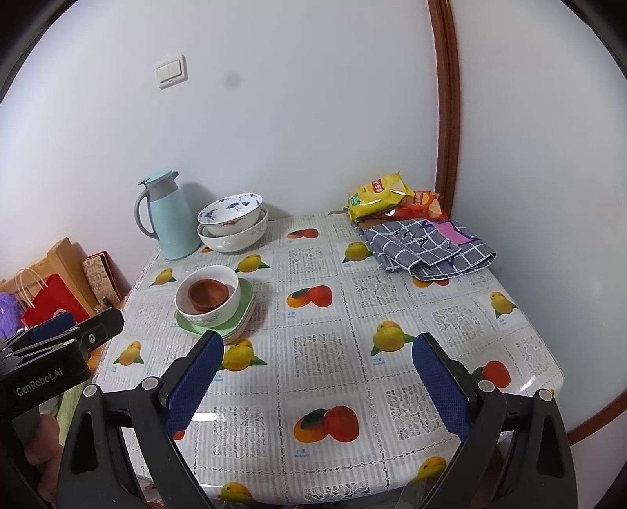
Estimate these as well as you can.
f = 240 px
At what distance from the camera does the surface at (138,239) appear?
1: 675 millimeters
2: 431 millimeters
1: 675 millimeters
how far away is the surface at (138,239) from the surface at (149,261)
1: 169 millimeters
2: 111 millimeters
1: 169 millimeters
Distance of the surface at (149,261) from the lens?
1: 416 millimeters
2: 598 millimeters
2: 598 millimeters
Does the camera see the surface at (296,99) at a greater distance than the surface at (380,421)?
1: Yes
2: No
1: Yes
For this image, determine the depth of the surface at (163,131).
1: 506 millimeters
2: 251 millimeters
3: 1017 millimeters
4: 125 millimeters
1: 506 millimeters
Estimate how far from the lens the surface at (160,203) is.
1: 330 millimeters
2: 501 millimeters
2: 501 millimeters
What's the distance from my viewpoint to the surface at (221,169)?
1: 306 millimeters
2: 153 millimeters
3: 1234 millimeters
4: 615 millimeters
4: 615 millimeters
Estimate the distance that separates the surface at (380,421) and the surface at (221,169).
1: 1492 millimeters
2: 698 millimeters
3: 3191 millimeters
2: 698 millimeters
